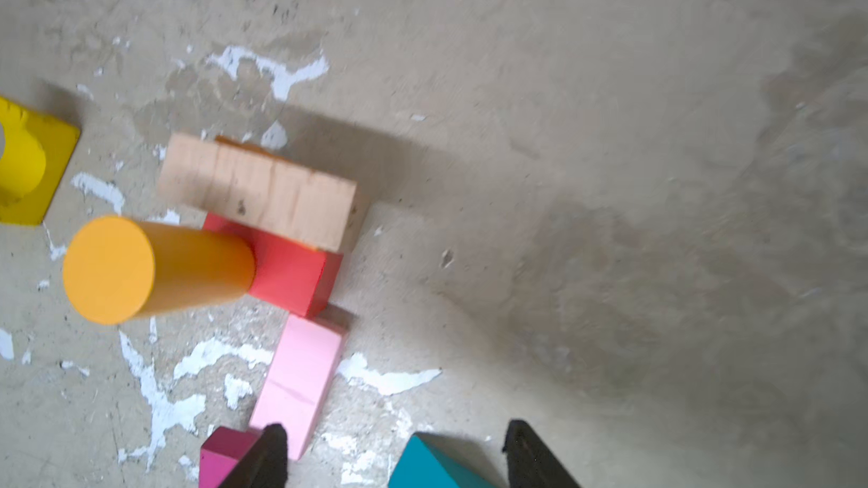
right or left: where does the red block located at <297, 271> have to go to get to the orange bar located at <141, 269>?
left

How far should the red block located at <297, 271> move left/right, up/down and forward/back, in the camera's frame, to reach where the pink block located at <307, 353> is? I need it in inches.
right: 0.1 in; down: 1.5 in; forward: 0.5 in

Would you say the orange bar is farther from the viewer than the pink block located at <307, 353>, or closer to the viewer?
closer

To move toward the orange bar, should the gripper go up or down in the image?
up

